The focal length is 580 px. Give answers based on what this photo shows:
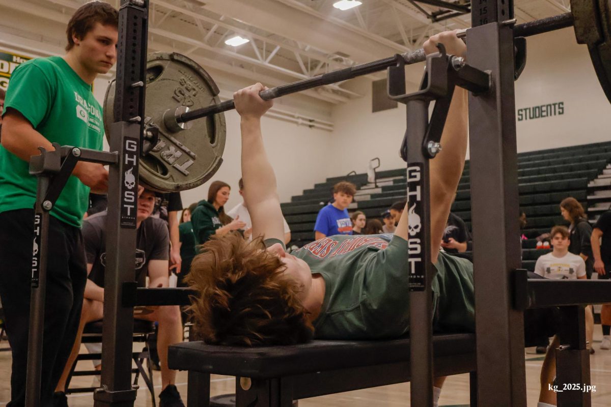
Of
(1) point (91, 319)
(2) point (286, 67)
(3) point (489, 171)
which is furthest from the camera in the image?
(2) point (286, 67)

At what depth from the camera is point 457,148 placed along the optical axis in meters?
1.29

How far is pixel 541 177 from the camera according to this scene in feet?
29.5

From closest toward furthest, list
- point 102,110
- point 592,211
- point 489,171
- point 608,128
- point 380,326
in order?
point 489,171 → point 380,326 → point 102,110 → point 592,211 → point 608,128

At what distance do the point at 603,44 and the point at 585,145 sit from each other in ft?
31.6

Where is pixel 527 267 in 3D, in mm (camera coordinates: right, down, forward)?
(2731, 793, 7125)

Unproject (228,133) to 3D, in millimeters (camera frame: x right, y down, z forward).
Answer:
(-1435, -1321, 10836)

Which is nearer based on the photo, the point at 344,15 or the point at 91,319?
the point at 91,319

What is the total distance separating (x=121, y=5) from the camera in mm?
1686

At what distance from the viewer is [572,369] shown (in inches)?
63.8

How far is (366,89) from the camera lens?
12.7 meters

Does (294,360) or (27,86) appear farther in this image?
(27,86)

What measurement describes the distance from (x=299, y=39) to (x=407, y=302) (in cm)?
792

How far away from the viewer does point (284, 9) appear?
823cm

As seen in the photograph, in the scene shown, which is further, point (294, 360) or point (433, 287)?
point (433, 287)

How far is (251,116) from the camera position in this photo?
1.93 meters

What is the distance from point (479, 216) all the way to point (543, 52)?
10.6 metres

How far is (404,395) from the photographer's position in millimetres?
3117

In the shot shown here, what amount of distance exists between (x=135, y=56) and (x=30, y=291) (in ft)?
2.40

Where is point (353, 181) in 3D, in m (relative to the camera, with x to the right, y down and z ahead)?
(1.01, -0.46, 12.25)

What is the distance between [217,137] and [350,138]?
1090 cm

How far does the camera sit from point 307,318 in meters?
1.34

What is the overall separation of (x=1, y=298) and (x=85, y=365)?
3.09 m
